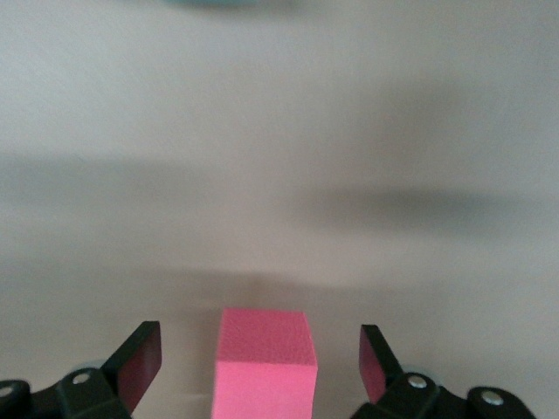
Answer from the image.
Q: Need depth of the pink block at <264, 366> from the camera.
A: About 174 mm.
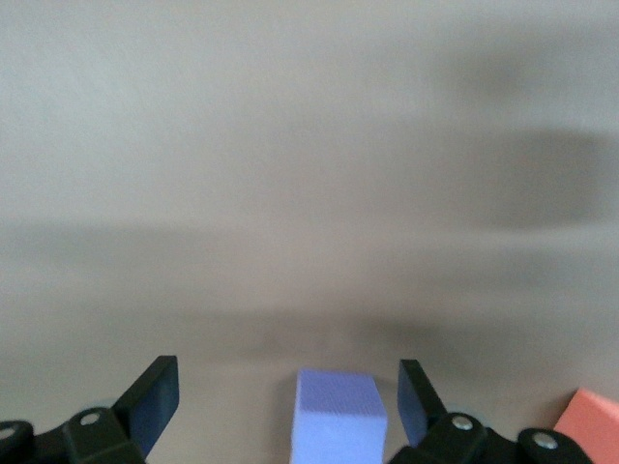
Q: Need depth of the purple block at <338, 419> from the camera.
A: About 238 mm.
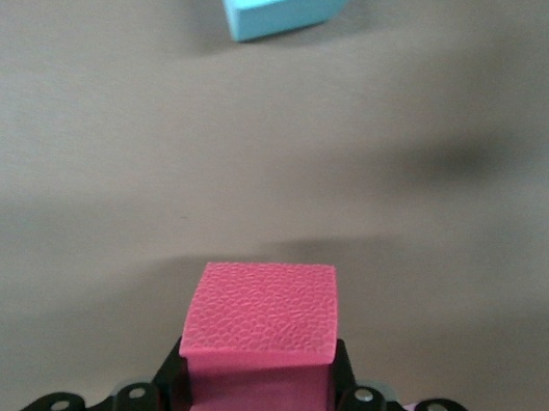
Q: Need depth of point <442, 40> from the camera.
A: About 246 mm.
